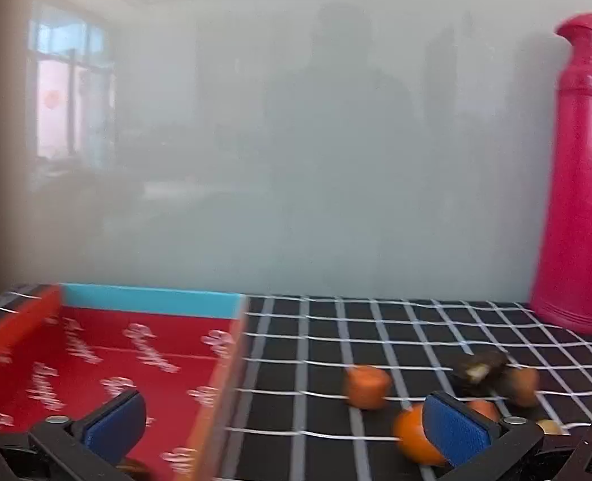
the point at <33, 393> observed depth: 0.25 meters
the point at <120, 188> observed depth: 0.51 meters
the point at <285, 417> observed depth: 0.27 meters
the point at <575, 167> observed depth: 0.40 meters
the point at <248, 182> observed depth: 0.50 meters
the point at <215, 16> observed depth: 0.46 meters
